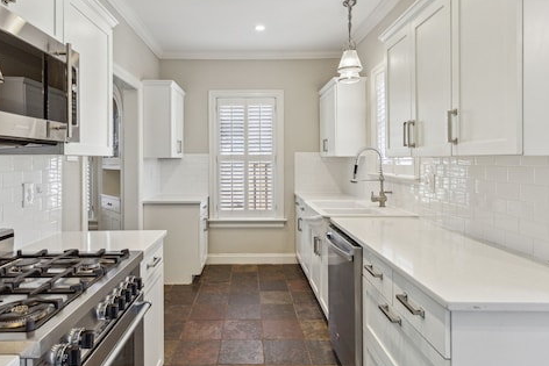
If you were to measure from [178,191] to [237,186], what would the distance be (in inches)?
30.1

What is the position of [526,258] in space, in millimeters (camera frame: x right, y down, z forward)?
(1063, 317, 1721)

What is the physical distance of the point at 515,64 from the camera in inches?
54.2

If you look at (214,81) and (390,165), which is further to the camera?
(214,81)

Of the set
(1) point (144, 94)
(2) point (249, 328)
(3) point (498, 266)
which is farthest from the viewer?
(1) point (144, 94)

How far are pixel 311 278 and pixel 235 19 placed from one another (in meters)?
2.67

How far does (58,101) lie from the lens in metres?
1.42

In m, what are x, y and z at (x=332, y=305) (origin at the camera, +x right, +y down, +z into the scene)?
(0.39, 0.85, 2.74)

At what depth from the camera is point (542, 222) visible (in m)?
1.68

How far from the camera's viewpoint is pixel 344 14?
3620mm

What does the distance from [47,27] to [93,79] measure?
1.43 feet

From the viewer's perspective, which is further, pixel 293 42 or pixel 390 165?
pixel 293 42

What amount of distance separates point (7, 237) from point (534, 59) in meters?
2.25

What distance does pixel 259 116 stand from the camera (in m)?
4.88

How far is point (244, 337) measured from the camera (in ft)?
9.74

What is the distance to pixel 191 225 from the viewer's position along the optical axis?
13.4ft

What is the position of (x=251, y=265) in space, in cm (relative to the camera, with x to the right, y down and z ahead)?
(-30, 104, 487)

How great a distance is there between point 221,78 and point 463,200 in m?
3.41

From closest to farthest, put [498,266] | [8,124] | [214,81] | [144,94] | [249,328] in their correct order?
[8,124] → [498,266] → [249,328] → [144,94] → [214,81]

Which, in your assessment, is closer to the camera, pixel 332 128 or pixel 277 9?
pixel 277 9

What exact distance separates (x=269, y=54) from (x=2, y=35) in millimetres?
3942

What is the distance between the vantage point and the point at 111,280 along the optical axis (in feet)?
4.71

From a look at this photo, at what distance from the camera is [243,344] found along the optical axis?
2861 millimetres
